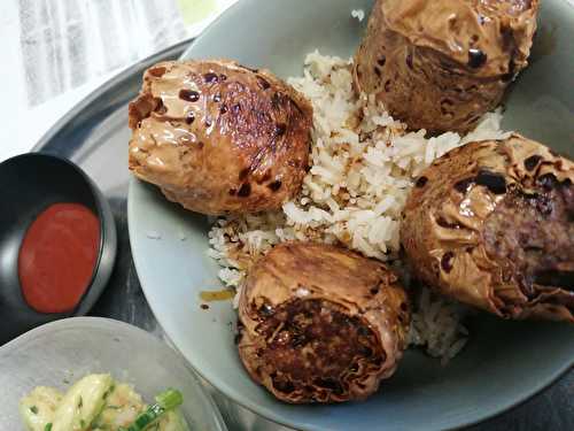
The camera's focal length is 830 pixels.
Would the round fried ball near [219, 137] make it through a 3.9 cm-wide passage?
=> no
Straight-line distance, the round fried ball near [219, 137] to the red chili sauce near [59, 258]?
=> ~11.2 cm
Say the depth of the round fried ball near [219, 137].
=> ~26.7 cm
What is the real-world size of the red chili sauce at its longest?
=> ~4.7 cm
